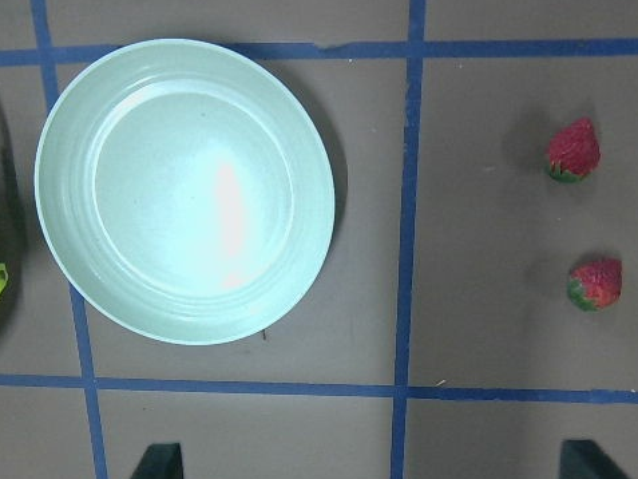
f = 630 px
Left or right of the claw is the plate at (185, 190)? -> left
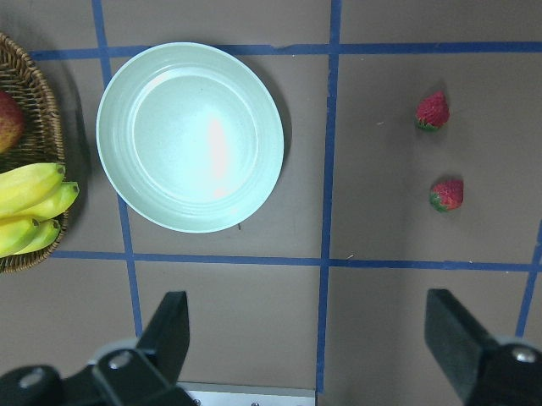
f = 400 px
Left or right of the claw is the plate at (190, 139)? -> left
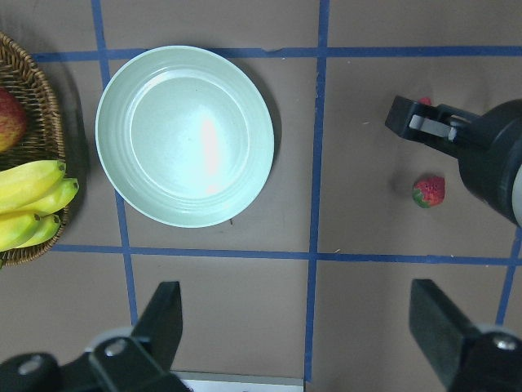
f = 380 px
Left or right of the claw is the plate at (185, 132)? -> left
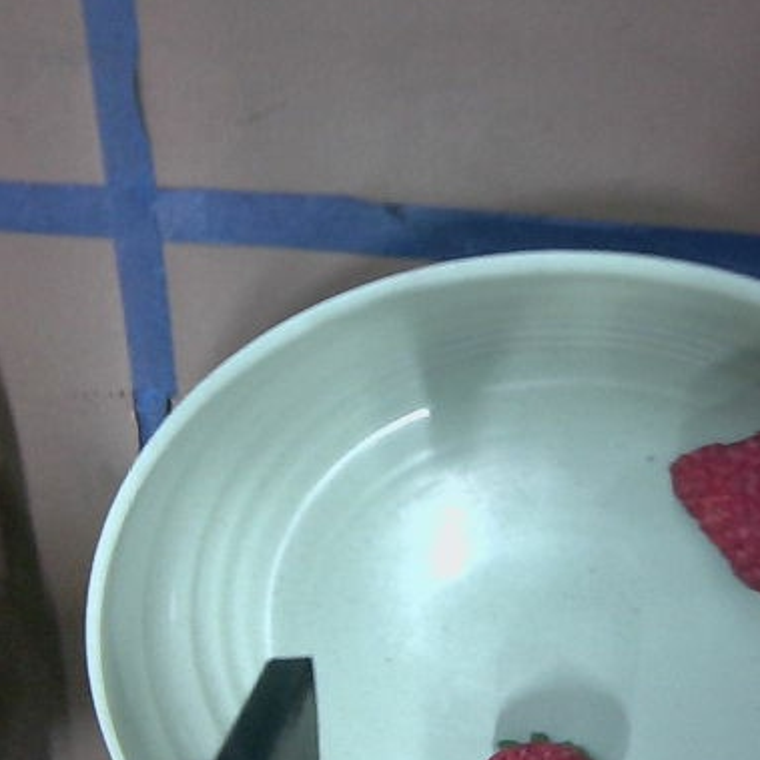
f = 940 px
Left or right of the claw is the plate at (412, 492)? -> left
